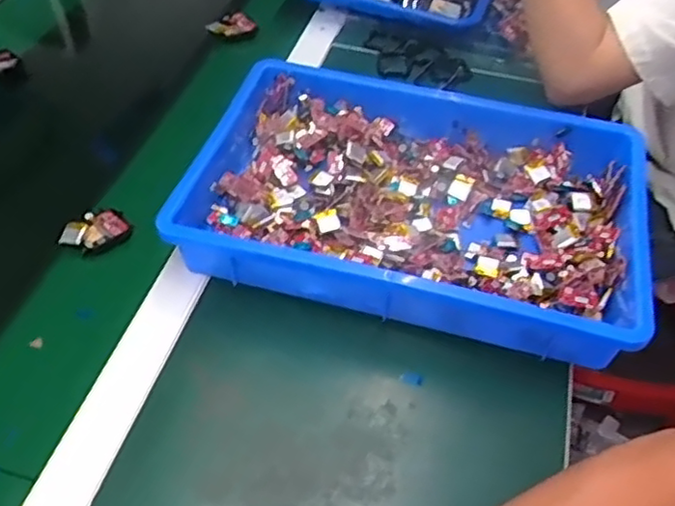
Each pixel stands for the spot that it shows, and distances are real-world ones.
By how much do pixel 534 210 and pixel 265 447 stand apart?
1.027 feet

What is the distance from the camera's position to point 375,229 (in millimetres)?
564

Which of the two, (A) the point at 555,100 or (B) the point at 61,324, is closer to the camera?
(B) the point at 61,324

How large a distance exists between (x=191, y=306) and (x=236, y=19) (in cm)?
41.9

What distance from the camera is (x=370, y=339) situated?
0.52 metres

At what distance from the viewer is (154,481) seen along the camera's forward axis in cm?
44.0

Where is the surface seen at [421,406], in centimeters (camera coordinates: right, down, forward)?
(6.1, 11.2, 48.7)

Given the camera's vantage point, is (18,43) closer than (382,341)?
No

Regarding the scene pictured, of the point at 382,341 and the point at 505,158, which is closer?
the point at 382,341

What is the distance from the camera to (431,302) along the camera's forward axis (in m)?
0.49

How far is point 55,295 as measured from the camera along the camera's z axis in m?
0.55

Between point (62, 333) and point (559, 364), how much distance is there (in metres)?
0.39

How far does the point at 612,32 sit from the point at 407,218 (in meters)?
0.30

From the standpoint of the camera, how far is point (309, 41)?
2.802 ft

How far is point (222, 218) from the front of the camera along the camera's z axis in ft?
1.85

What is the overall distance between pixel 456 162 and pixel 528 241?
0.335ft

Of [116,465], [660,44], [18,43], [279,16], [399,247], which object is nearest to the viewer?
[116,465]

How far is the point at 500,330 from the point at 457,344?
0.128 feet

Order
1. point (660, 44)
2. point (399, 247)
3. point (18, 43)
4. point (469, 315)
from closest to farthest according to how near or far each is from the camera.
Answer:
point (469, 315)
point (399, 247)
point (660, 44)
point (18, 43)

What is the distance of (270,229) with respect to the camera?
0.54 meters

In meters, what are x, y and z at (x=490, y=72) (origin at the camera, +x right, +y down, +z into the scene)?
(0.178, -0.211, 0.778)

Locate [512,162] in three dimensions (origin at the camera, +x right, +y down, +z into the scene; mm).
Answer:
(170, -88, 648)

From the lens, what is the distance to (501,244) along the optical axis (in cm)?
57.9
